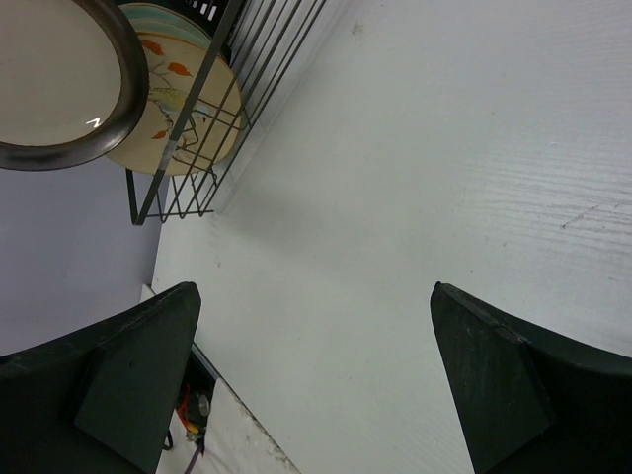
Need the farther of point (x=386, y=257) and point (x=314, y=237) from the camera. Tell me briefly. Point (x=314, y=237) is further.
distance point (x=314, y=237) and point (x=386, y=257)
In centimeters, please. Tell me briefly. Around 9.9 cm.
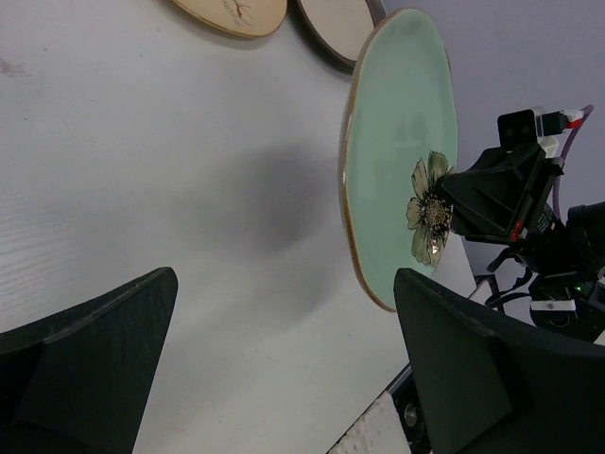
Need the farther of point (x=545, y=59) and point (x=250, y=402) from the camera. Tell me briefly. Point (x=545, y=59) is further.
distance point (x=250, y=402) and point (x=496, y=224)
In centimeters, please. Tell me briefly. Around 28.0 cm.
